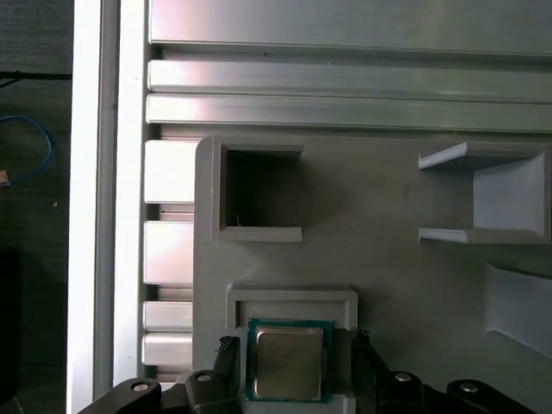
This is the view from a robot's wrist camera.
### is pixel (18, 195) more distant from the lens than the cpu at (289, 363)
Yes.

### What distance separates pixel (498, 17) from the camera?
I'd say 0.172 m.

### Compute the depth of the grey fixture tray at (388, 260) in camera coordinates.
Somewhere near 0.164 m.

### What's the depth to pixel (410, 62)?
It's 0.174 m away.

